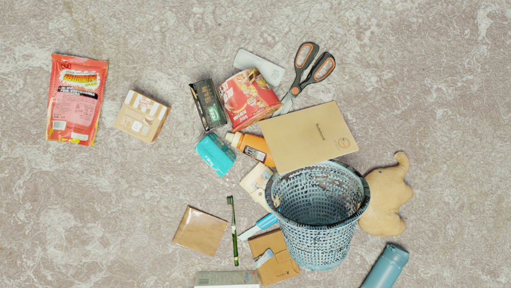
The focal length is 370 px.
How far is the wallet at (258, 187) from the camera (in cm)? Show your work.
Endpoints: (240, 180), (271, 212)
Physical size ≈ 11.1 cm
Size in pixels = √((271 - 240)² + (212 - 180)²) = 45 px
Distance = focal length · physical size / size in pixels = 370 · 11.1 / 45 = 91.3 cm
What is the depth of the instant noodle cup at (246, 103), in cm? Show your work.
Endpoints: (232, 130), (282, 104)
Physical size ≈ 13.3 cm
Size in pixels = √((282 - 232)² + (130 - 104)²) = 56 px
Distance = focal length · physical size / size in pixels = 370 · 13.3 / 56 = 87.9 cm
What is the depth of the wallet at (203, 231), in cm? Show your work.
Endpoints: (179, 223), (221, 240)
Physical size ≈ 11.4 cm
Size in pixels = √((221 - 179)² + (240 - 223)²) = 45 px
Distance = focal length · physical size / size in pixels = 370 · 11.4 / 45 = 93.7 cm
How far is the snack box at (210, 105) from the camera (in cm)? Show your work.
Endpoints: (200, 80), (216, 128)
Physical size ≈ 11.7 cm
Size in pixels = √((216 - 200)² + (128 - 80)²) = 51 px
Distance = focal length · physical size / size in pixels = 370 · 11.7 / 51 = 84.9 cm
